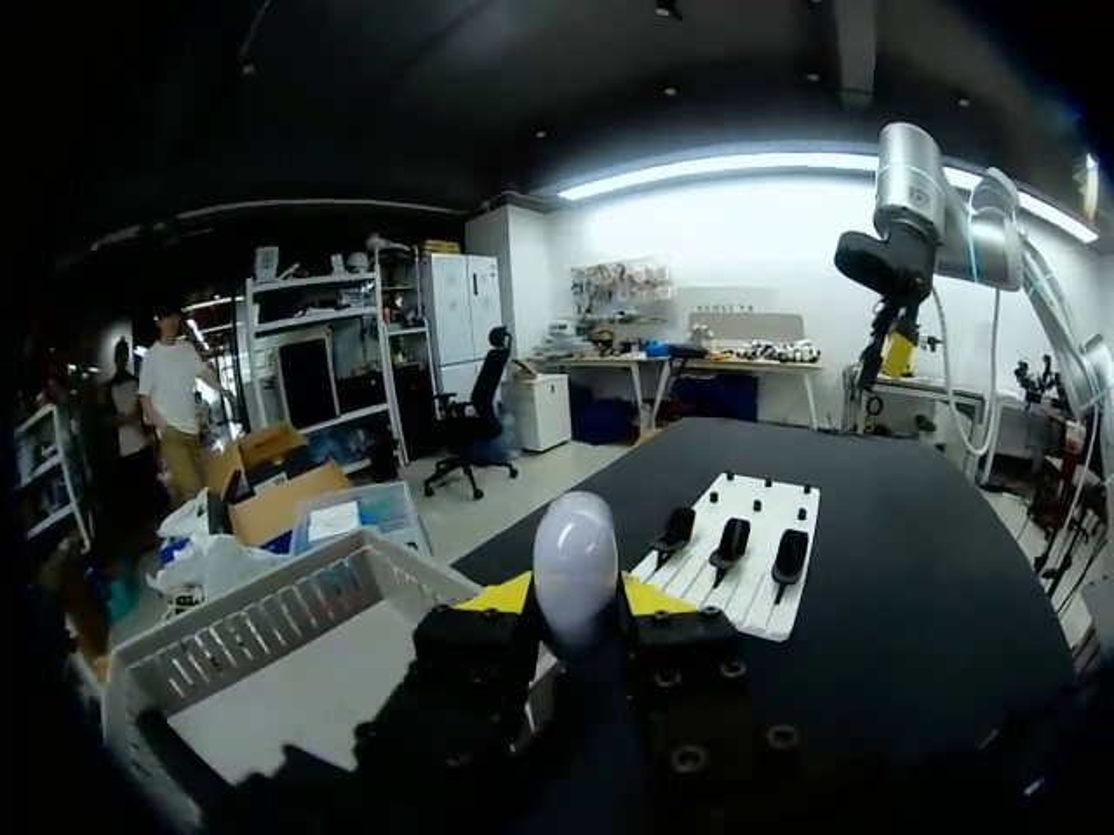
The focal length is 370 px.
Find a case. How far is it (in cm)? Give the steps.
Position in the image: (578, 552)
Edges: (533, 568), (618, 568)
Apparent span = 618 - 533 = 85 px
Real span ≈ 2.2 cm
Distance from the camera = focal length × real span / apparent span = 370 × 2.2 / 85 = 9.6 cm
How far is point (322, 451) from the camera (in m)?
2.470
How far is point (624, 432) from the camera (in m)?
3.269
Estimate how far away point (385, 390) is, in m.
2.772
